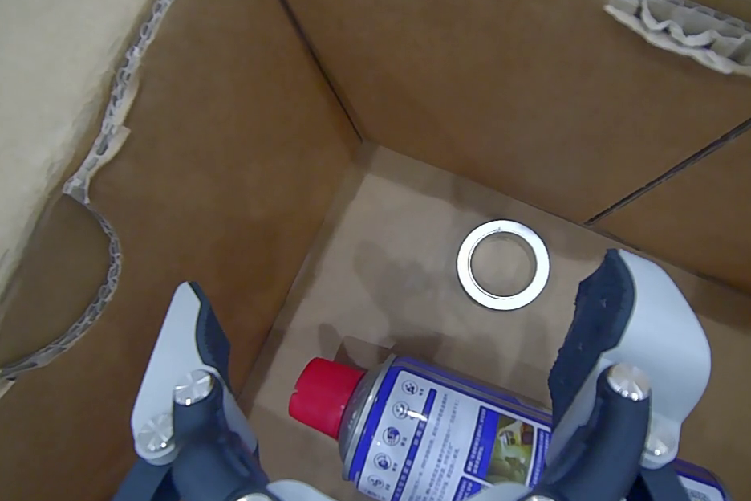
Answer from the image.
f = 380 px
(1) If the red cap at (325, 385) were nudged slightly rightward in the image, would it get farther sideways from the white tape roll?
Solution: no
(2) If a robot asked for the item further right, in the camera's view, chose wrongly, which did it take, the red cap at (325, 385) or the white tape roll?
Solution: the red cap
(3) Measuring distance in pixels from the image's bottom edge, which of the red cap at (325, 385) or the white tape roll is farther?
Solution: the white tape roll
